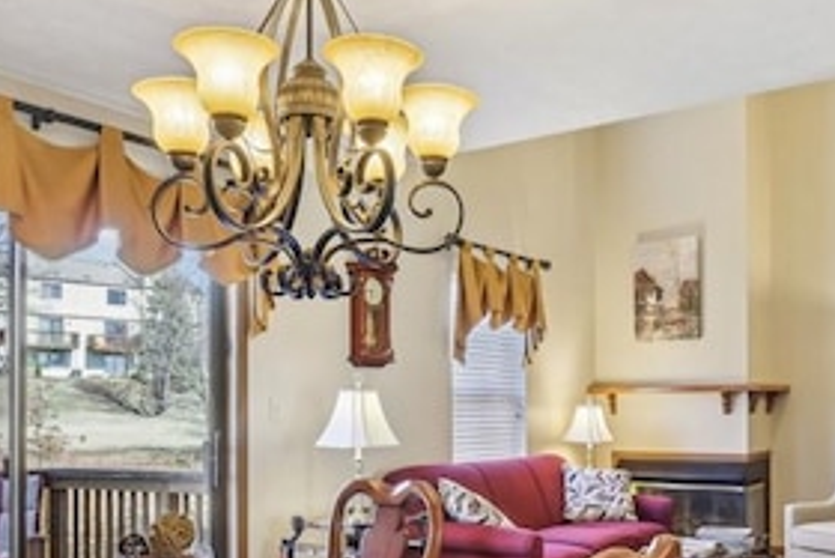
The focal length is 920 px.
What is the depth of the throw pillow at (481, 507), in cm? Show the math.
Edge pixels: (437, 486), (516, 526)
Real size ≈ 43.8 cm
Size in pixels = √((516 - 437)² + (526 - 486)²) = 89 px
Distance = focal length × real size / size in pixels = 920 × 43.8 / 89 = 452.8 cm
